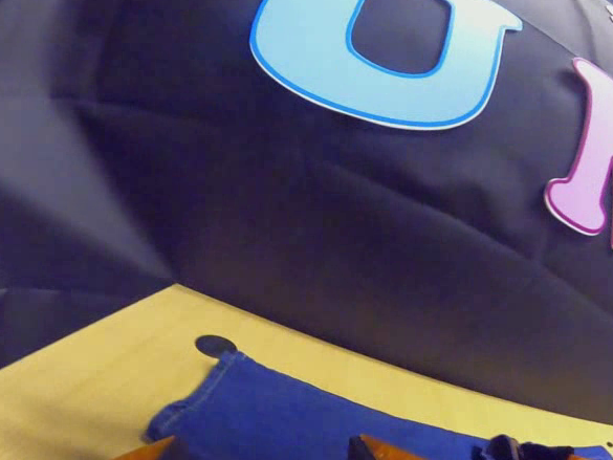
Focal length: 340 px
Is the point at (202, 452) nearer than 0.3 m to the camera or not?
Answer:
yes
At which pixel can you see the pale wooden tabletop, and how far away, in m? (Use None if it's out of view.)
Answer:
(42, 412), 0.162 m
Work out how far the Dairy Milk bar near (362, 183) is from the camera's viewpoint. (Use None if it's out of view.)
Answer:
None
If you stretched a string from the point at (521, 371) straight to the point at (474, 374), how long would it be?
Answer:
0.082 m
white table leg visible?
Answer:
no
